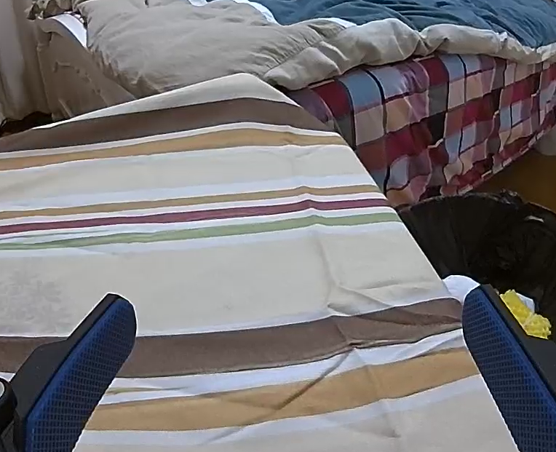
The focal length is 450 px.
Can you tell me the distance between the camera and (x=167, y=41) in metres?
0.614

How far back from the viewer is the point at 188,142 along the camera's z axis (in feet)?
1.436

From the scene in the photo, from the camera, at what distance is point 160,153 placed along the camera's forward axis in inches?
16.93

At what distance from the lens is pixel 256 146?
0.436 m

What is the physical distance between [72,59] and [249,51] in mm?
878

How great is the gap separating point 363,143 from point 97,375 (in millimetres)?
637

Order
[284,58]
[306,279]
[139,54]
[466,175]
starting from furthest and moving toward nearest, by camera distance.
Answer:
[466,175], [139,54], [284,58], [306,279]

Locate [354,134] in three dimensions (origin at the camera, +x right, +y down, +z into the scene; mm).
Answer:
(116, -138, 663)

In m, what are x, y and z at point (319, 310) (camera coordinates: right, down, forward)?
(0.026, 0.054, 0.280)

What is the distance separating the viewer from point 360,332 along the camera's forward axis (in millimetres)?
264

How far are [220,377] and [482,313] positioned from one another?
0.179m

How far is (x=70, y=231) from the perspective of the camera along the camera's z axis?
1.121ft

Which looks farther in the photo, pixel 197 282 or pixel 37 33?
pixel 37 33

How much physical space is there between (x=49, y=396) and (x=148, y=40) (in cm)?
66.5

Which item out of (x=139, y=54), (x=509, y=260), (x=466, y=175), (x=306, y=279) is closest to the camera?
(x=306, y=279)

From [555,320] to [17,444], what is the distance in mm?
517

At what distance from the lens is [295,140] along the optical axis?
17.57 inches

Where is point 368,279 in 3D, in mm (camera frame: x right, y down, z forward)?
(61, 37, 299)

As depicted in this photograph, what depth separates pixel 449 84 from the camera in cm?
78.3

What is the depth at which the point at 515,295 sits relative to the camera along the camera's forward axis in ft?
1.372

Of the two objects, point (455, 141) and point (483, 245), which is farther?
point (455, 141)

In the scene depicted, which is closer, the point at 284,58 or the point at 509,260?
the point at 509,260

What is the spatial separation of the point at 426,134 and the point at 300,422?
27.01 inches
